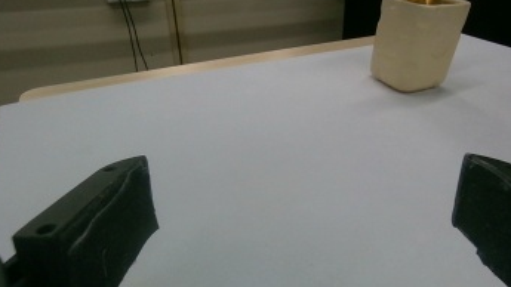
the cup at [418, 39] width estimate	9.7 cm
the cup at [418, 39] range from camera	37.6 cm
